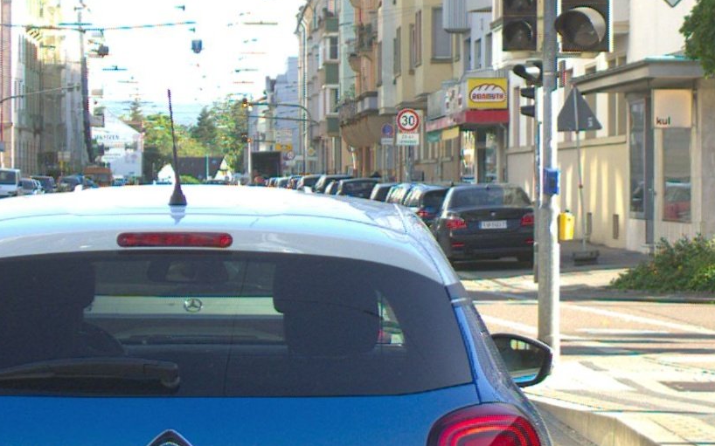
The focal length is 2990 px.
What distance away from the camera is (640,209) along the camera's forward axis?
194ft

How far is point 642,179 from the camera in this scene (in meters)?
59.0

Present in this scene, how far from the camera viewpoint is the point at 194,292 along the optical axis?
6010mm

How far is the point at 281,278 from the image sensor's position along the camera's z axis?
6.26 m

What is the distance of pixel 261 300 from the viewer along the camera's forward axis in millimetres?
6268
